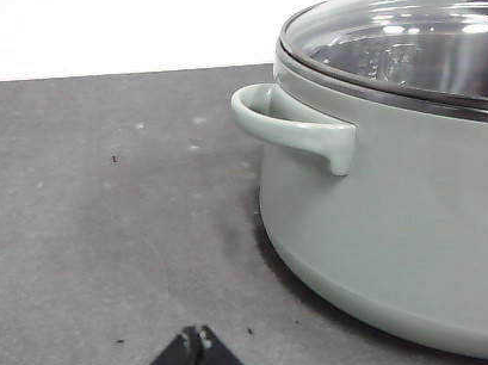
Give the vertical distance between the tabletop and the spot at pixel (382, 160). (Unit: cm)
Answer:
11.0 cm
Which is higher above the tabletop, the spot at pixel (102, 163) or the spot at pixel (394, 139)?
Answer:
The spot at pixel (394, 139)
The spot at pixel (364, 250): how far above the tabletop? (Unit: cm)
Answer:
6.2 cm
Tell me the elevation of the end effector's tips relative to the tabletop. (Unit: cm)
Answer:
12.0 cm
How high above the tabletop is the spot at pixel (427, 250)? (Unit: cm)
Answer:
7.3 cm
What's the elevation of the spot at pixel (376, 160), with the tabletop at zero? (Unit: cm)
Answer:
10.9 cm
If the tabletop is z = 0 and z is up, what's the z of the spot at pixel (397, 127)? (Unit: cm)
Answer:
12.5 cm
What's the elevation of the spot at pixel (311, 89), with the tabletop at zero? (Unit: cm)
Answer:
13.0 cm
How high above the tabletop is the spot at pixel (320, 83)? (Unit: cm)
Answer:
13.4 cm
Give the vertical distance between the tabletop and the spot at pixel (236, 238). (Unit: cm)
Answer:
0.0 cm
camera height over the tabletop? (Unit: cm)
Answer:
21.4 cm
